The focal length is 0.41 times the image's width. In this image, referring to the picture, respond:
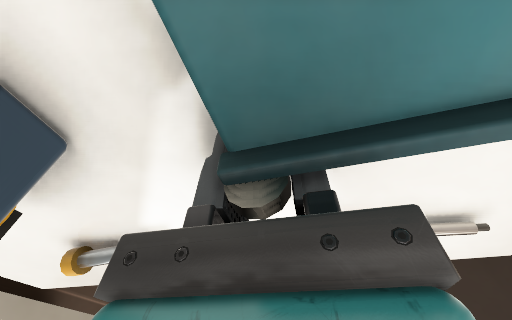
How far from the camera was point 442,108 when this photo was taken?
71mm

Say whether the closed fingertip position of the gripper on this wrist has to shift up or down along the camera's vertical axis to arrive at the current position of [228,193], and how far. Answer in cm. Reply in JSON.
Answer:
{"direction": "down", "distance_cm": 2.1}

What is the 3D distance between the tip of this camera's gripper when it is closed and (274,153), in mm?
52

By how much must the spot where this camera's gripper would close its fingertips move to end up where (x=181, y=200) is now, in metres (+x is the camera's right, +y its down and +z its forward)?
(-0.064, 0.040, 0.042)

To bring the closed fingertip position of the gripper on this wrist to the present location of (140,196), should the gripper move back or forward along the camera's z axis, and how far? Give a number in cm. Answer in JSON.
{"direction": "forward", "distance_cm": 3.9}

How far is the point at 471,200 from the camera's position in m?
0.166

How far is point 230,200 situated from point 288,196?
22mm

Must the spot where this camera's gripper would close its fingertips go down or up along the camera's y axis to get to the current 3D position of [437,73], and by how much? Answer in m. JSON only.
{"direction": "up", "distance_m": 0.017}

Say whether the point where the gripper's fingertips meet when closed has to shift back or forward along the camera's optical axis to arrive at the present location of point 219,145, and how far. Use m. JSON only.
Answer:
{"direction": "back", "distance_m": 0.021}

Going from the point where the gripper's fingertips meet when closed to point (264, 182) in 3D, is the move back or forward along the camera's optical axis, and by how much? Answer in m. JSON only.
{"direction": "back", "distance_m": 0.048}

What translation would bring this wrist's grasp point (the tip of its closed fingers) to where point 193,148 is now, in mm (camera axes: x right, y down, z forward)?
(-44, 1, 2)

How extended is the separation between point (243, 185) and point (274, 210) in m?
0.015

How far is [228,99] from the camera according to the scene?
0.229 ft

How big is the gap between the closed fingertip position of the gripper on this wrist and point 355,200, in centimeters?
8.9

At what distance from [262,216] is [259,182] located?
1.3 cm

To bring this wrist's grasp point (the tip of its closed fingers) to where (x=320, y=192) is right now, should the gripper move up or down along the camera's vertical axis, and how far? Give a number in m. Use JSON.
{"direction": "down", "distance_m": 0.019}

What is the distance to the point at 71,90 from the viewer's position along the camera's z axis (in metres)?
0.107

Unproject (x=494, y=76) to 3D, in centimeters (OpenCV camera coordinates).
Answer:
(6.8, -2.4, 6.3)

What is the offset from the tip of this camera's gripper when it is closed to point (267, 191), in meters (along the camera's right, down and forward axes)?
(-0.002, 0.019, -0.051)

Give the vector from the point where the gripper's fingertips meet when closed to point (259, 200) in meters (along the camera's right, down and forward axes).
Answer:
(-0.005, 0.022, -0.053)
